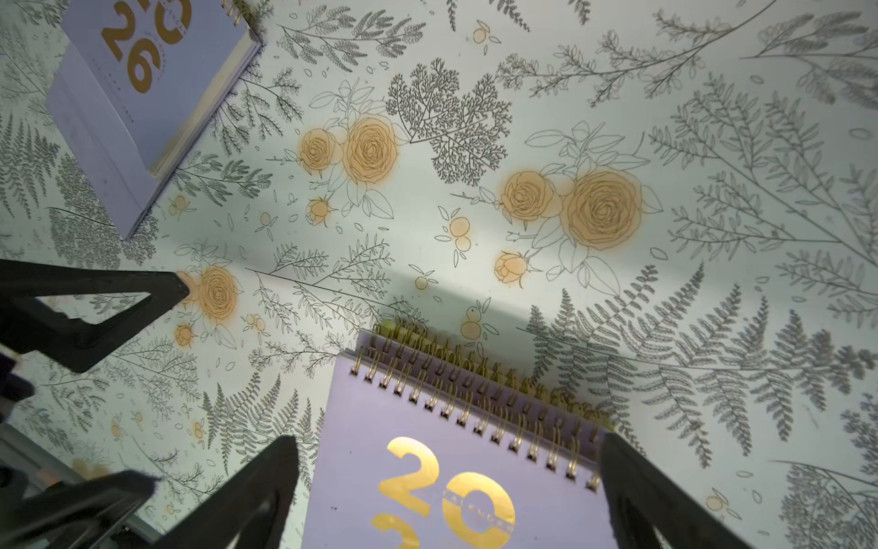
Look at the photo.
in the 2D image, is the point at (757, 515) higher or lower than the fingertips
lower

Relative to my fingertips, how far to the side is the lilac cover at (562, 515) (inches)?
right 2.1 inches

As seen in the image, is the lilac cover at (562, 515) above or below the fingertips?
below

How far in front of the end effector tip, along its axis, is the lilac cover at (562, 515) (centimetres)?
1.6 centimetres

